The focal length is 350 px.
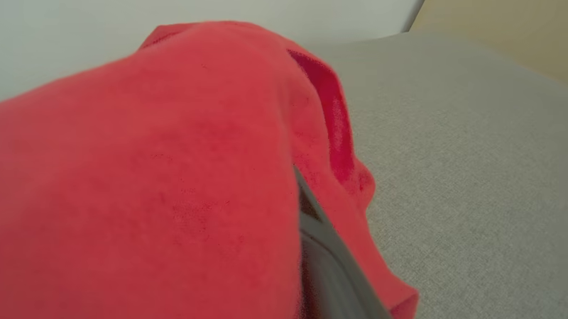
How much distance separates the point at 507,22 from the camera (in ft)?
2.856

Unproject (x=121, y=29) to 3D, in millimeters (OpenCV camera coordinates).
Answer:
(-217, -175, 444)

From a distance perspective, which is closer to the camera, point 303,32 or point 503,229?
point 503,229

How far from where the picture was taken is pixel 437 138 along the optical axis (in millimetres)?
372

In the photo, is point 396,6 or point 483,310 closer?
point 483,310

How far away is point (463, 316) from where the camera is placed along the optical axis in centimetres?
22.4

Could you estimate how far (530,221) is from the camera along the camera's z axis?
32.2 cm

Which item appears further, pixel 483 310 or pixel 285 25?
pixel 285 25

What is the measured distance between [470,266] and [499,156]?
6.14 inches

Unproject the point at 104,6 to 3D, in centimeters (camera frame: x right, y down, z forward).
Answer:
(-22.5, -19.4, 41.5)

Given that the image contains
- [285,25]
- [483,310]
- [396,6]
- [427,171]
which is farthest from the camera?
[396,6]

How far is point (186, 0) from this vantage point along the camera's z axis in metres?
0.488

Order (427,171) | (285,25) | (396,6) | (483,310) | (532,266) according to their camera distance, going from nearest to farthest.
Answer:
1. (483,310)
2. (532,266)
3. (427,171)
4. (285,25)
5. (396,6)

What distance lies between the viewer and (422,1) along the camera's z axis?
958mm

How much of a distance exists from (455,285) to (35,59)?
1.590ft

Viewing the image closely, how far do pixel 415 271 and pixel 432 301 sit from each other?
0.021 m

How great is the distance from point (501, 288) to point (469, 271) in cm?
2.4

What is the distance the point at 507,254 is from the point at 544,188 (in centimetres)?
10.2

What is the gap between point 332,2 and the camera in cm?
70.2

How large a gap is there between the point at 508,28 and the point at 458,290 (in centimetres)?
85.2

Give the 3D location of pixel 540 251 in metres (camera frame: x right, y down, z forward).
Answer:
(0.203, 0.073, 0.296)

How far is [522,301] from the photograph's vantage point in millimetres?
251

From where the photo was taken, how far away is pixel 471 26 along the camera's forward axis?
0.915 meters
